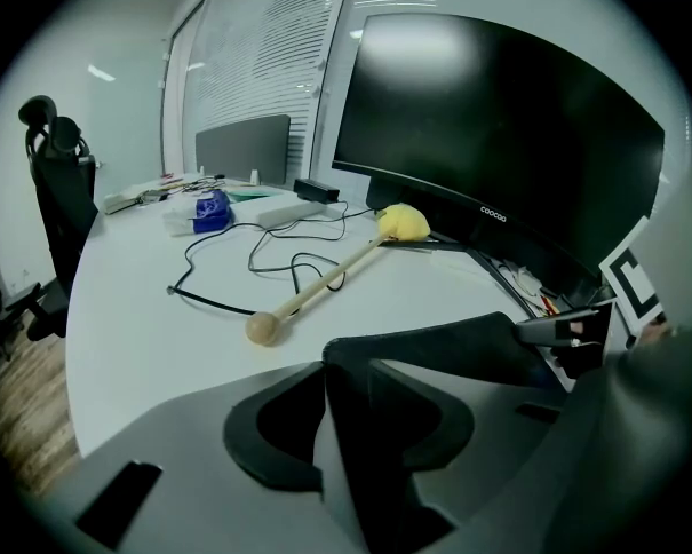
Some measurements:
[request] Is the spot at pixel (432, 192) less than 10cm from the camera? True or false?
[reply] False.
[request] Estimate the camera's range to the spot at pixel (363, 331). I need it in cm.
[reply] 14.3cm.
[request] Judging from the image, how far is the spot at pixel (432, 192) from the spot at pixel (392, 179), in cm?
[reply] 7.2cm.
